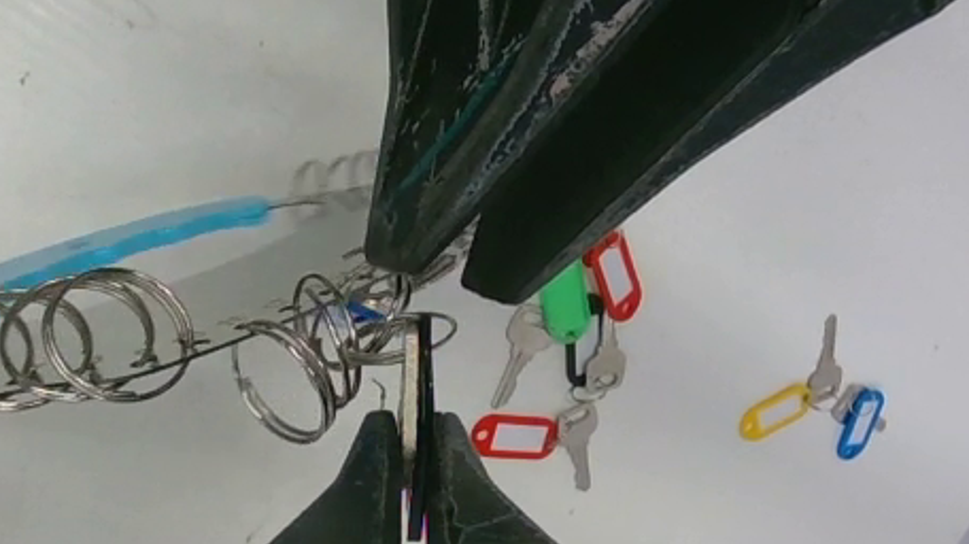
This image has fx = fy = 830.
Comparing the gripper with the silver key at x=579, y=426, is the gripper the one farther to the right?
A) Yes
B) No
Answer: B
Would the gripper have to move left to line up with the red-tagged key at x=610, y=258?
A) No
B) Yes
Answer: A
